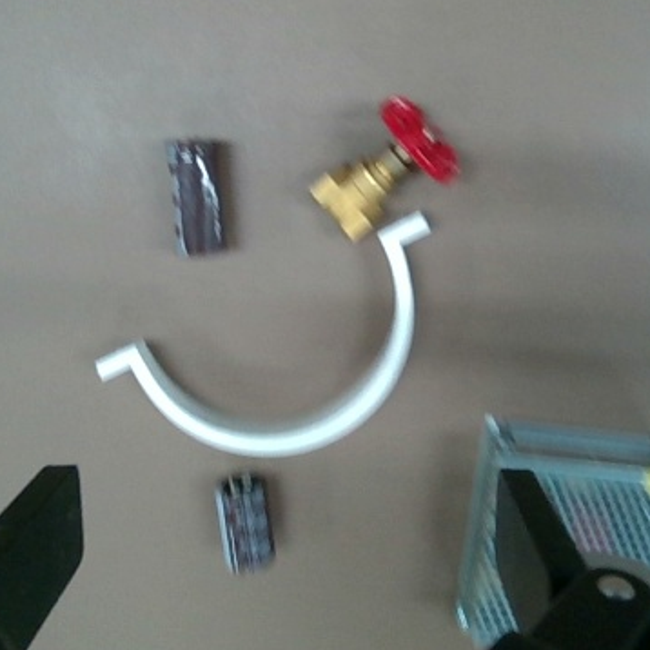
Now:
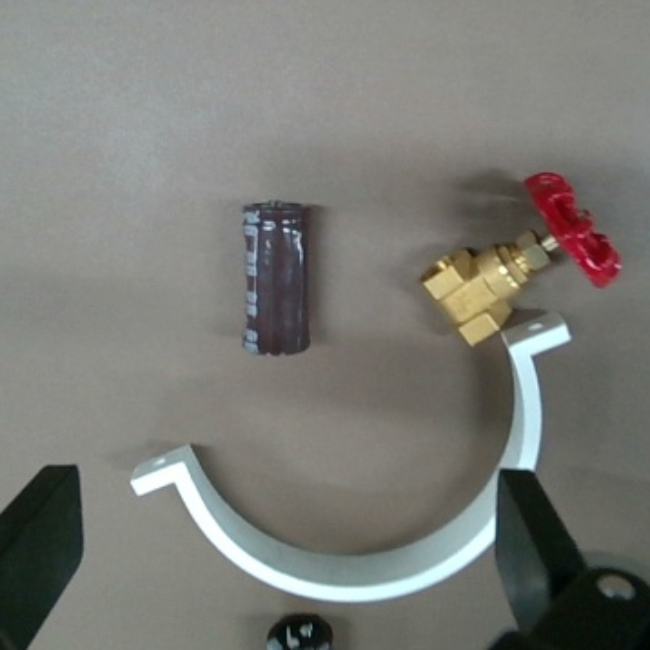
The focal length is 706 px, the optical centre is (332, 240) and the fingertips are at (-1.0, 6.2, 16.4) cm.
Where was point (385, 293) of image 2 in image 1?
[286, 204]
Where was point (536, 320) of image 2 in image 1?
[404, 218]
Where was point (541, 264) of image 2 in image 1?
[401, 172]
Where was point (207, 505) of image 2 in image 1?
[160, 386]
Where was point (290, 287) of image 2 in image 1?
[207, 206]
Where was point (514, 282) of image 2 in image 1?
[381, 188]
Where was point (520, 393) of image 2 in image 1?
[394, 278]
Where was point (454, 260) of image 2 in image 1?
[332, 174]
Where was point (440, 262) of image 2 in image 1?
[322, 177]
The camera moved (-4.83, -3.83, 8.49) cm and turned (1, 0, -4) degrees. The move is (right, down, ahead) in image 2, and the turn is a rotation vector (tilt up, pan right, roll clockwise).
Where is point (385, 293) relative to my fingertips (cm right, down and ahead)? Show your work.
Match in image 1: (286, 204)
Lens distortion: small
With the camera's turn undone = (286, 204) rotated by (-1, 0, 4) degrees = (288, 213)
Disparity in x = 288 − 385 = -97 px
Pixels from centre = 288 − 332 = -44 px
Depth = (focal length × move right − pixels from centre × move ahead) / disparity = (706 × (-4.83) − (-44) × 8.49) / (-97) = (-3409.98 − (-373.56)) / (-97) = -3036.42 / (-97) = 31.3 cm
Right of the camera = (x − centre x) × depth / focal length = (385 − 332) × 31.3 / 706 = 2.3 cm
Down from the camera = (y − centre y) × depth / focal length = (293 − 240) × 31.3 / 706 = 2.3 cm
From the fingertips = (right, down, depth) − fingertips = (2.3, 2.3, 31.3) − (-1.0, 6.2, 16.4) = (3.3, -3.9, 14.9) cm
Is that point where the fingertips would close? no
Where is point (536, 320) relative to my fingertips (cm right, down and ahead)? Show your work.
Match in image 1: (404, 218)
Lens distortion: small
With the camera's turn undone = (404, 218) rotated by (-1, 0, 4) degrees = (405, 235)
Disparity in x = 405 − 536 = -131 px
Pixels from centre = 405 − 332 = 73 px
Depth = (focal length × move right − pixels from centre × move ahead) / disparity = (706 × (-4.83) − 73 × 8.49) / (-131) = (-3409.98 − 619.77) / (-131) = -4029.75 / (-131) = 30.8 cm
Right of the camera = (x − centre x) × depth / focal length = (536 − 332) × 30.8 / 706 = 8.9 cm
Down from the camera = (y − centre y) × depth / focal length = (320 − 240) × 30.8 / 706 = 3.5 cm
From the fingertips = (right, down, depth) − fingertips = (8.9, 3.5, 30.8) − (-1.0, 6.2, 16.4) = (9.9, -2.7, 14.4) cm
Is that point where the fingertips would close? no
